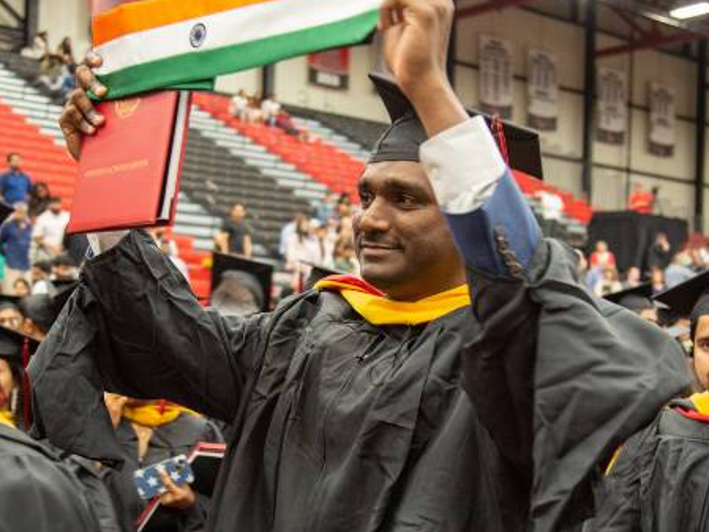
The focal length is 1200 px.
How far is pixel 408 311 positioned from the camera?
2.39 meters

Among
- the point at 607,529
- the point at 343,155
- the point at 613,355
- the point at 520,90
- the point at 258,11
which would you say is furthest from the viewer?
the point at 520,90

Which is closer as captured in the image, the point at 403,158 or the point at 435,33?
the point at 435,33

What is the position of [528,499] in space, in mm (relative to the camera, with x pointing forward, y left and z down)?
(2179, -318, 428)

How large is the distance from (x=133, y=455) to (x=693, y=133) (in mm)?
30473

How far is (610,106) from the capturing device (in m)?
30.6

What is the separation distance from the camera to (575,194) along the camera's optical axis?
28659 mm

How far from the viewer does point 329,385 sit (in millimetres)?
2400

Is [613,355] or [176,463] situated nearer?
[613,355]

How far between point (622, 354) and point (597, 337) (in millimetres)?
46

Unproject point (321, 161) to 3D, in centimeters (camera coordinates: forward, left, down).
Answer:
(2254, 62, -195)

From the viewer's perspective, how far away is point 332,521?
226 cm

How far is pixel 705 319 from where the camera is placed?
169 inches

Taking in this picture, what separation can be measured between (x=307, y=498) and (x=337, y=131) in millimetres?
22761

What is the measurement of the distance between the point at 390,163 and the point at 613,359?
75 centimetres

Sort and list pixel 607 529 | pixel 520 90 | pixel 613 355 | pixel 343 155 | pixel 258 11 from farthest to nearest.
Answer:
1. pixel 520 90
2. pixel 343 155
3. pixel 607 529
4. pixel 258 11
5. pixel 613 355

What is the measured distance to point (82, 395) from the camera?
8.28ft

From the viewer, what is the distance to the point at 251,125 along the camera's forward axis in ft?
74.5

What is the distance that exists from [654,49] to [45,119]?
60.4 feet

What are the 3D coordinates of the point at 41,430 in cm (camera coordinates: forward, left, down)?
(259, 68, 36)

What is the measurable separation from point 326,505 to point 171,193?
0.68 metres

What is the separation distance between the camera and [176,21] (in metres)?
2.33

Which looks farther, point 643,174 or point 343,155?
point 643,174
